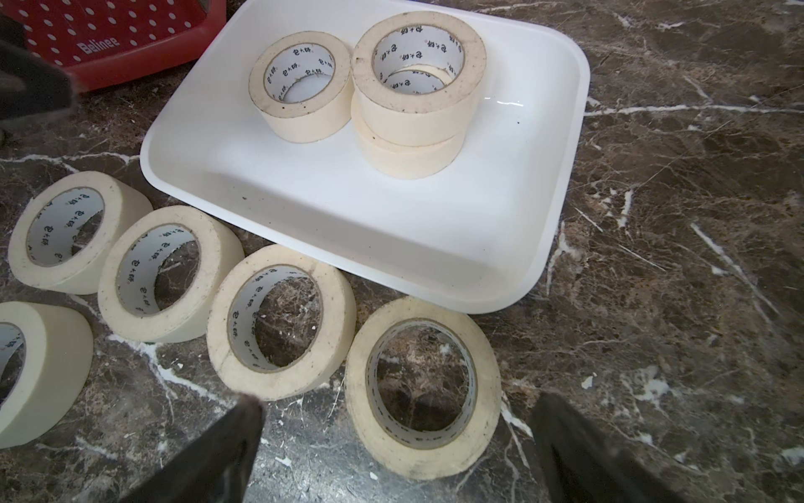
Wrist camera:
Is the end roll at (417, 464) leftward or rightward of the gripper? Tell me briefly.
Right, judging by the image.
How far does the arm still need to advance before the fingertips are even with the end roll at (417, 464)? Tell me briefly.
Approximately 45 millimeters.
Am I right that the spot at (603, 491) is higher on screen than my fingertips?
No.
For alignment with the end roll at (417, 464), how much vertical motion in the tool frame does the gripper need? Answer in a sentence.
Jog 114 millimeters down.
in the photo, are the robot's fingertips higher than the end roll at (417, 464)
Yes.
